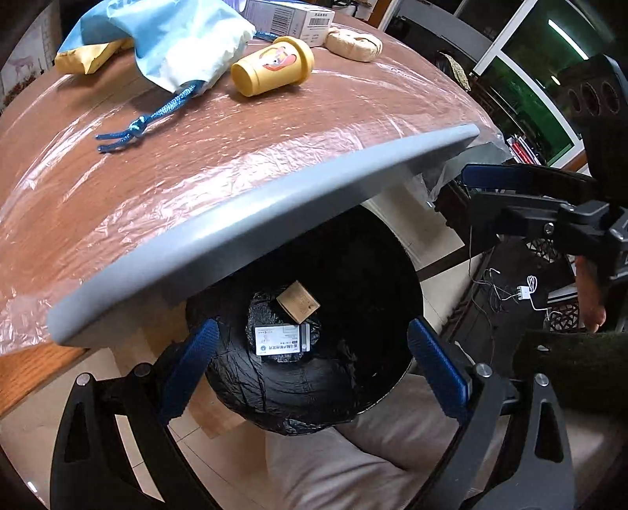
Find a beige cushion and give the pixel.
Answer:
[373, 462]

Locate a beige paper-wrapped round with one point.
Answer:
(355,45)

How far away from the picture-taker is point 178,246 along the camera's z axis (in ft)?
0.20

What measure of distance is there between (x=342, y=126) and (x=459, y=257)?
729 mm

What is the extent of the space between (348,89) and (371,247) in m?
0.18

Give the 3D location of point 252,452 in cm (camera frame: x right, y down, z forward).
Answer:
(-19.6, 65.7, 59.5)

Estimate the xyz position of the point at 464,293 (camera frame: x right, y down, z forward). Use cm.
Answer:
(77.6, 18.2, 104.0)

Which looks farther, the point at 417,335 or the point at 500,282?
the point at 500,282

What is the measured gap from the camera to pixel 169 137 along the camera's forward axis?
0.10 metres

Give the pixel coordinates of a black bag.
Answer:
[314,376]

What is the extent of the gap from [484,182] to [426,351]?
0.443 feet

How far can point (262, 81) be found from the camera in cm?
10.3

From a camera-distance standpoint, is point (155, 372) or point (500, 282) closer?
point (155, 372)

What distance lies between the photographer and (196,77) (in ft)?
0.28

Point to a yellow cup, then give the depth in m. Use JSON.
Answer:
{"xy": [272, 70], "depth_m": 0.101}

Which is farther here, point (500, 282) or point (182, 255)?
point (500, 282)

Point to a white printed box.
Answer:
(281, 339)

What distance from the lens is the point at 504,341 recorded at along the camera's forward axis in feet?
2.71

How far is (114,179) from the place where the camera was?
80 mm

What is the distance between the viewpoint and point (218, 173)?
9.4cm

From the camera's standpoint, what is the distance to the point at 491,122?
24.9 cm

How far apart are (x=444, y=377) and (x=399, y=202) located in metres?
1.15

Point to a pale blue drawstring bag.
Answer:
(176,42)
